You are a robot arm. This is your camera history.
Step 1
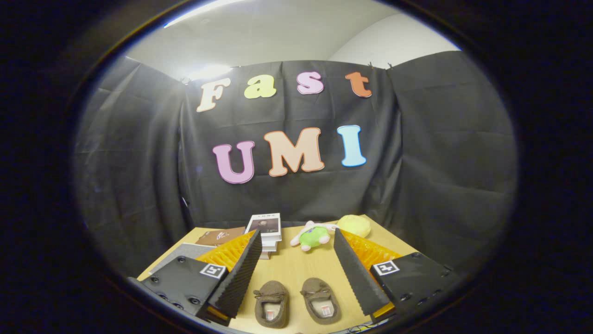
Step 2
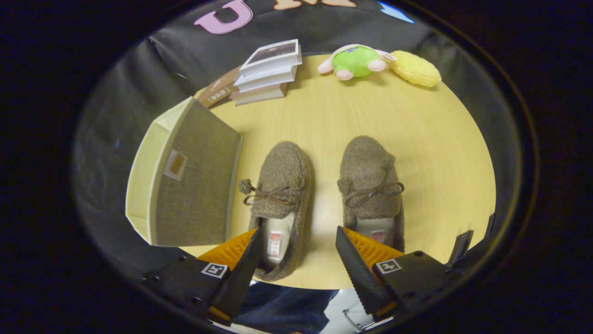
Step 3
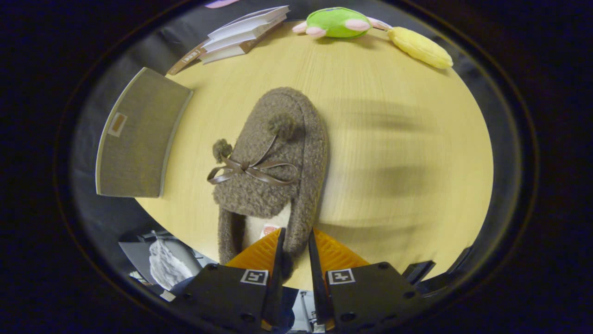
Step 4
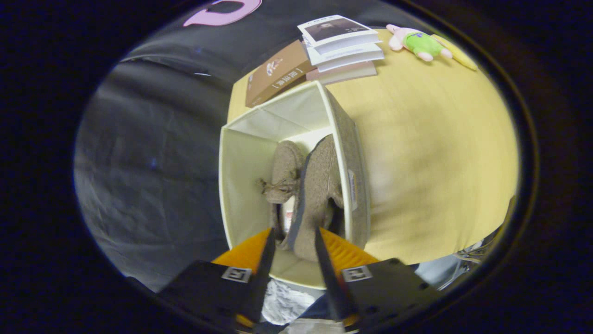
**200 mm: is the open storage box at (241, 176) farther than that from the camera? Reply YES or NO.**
YES

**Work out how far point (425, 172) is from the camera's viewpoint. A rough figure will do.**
About 206 mm

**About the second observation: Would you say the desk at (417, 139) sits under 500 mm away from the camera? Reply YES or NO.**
YES

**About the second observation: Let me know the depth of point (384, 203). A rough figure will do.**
About 144 mm

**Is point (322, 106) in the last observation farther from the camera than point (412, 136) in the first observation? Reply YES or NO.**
NO

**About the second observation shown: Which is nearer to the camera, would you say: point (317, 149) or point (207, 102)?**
Point (317, 149)

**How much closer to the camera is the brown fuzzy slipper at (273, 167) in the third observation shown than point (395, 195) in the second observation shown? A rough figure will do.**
23 mm

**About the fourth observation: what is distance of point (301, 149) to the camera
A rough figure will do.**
About 327 mm

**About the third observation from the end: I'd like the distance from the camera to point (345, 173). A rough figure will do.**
About 189 mm

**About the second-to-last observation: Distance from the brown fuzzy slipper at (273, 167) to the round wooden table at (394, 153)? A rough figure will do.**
About 141 mm

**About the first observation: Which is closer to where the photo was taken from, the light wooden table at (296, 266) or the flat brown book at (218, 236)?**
The light wooden table

